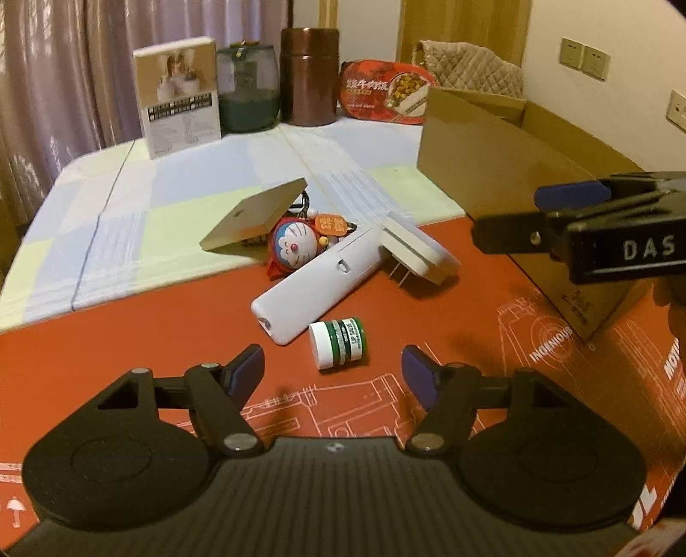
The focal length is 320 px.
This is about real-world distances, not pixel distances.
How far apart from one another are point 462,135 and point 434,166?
0.077 metres

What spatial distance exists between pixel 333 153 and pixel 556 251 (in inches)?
15.96

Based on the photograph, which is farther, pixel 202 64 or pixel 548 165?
pixel 202 64

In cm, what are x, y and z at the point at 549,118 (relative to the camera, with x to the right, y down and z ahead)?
(33.7, -24.5, 37.9)

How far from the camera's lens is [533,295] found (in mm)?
271

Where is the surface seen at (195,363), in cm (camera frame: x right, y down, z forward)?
(-10.0, 6.4, 20.7)

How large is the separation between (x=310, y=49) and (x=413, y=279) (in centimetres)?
44.6

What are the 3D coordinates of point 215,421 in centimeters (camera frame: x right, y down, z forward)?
(-2.9, 3.5, 6.7)

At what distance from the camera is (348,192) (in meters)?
0.381

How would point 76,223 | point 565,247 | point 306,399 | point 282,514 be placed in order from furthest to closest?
point 76,223 > point 306,399 > point 565,247 > point 282,514

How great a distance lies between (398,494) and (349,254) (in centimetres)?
22.4

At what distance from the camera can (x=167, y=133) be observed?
0.431m

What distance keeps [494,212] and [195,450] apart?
34.7cm

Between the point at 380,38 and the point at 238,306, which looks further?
the point at 380,38

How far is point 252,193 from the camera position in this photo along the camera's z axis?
372 millimetres

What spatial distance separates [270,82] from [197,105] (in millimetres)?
137

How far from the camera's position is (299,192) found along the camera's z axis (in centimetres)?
29.6

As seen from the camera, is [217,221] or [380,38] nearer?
[217,221]

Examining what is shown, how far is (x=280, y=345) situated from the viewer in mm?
224

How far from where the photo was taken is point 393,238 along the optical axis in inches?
9.91

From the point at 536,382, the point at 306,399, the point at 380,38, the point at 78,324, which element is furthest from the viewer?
the point at 380,38

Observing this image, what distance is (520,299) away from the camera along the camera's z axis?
267 mm

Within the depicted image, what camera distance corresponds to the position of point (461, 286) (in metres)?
0.276
